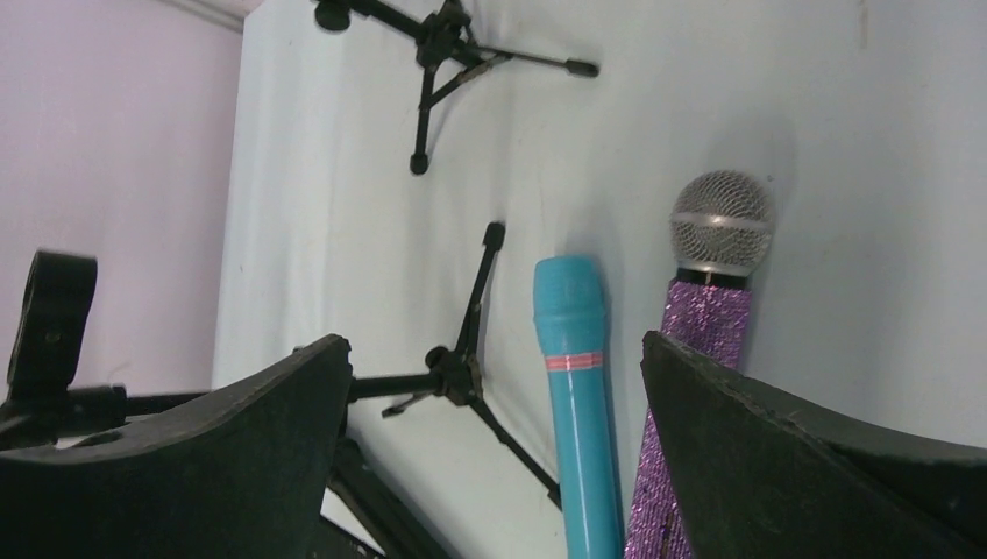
finger-to-glittery purple microphone @ (721,214) gap = 148 millimetres
fingers to the cyan-blue microphone @ (570,311) forward along the gripper's pointing direction = 96 millimetres
jaw tip to the tripod stand @ (444,35) distance = 295 millimetres
remaining gripper advance to the small pink label @ (581,361) = 73 millimetres
sideways offset of the cyan-blue microphone @ (570,311) from fingertips = Right 45 millimetres
